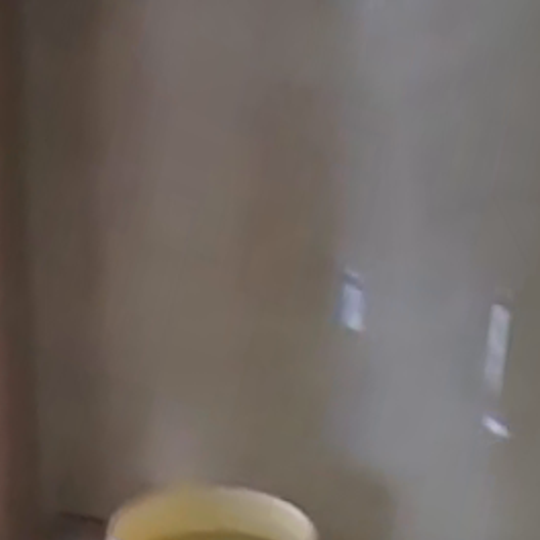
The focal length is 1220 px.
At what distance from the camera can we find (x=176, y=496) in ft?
5.54

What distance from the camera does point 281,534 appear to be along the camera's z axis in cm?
159.1

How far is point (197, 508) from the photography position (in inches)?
65.15

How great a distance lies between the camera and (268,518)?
1615 millimetres

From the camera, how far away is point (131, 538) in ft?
5.39

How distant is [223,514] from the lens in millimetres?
1643
